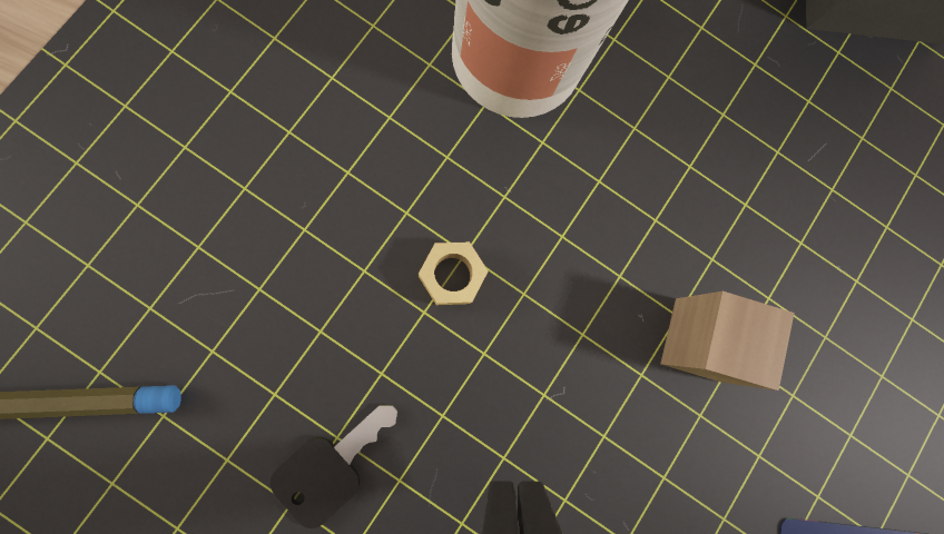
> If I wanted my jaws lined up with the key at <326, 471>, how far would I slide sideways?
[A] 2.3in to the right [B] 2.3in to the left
[B] 2.3in to the left
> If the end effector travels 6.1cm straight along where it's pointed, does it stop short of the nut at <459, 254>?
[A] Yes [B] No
[B] No
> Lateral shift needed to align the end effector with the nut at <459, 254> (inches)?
0.7in to the left.
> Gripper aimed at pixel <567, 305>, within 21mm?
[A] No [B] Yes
[A] No
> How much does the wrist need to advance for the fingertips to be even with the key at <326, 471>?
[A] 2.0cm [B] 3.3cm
[A] 2.0cm
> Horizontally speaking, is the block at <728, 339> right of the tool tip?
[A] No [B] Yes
[B] Yes
